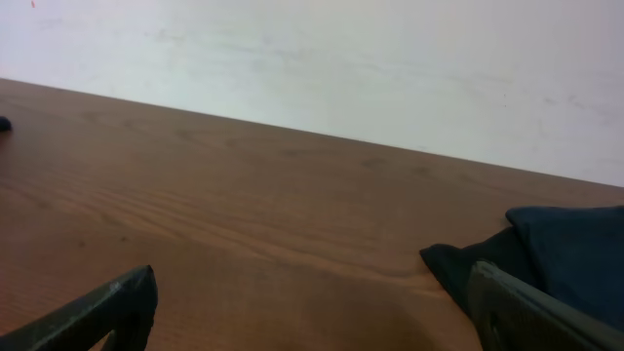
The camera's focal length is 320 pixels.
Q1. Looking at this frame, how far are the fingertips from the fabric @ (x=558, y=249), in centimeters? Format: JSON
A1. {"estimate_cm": 38.0}

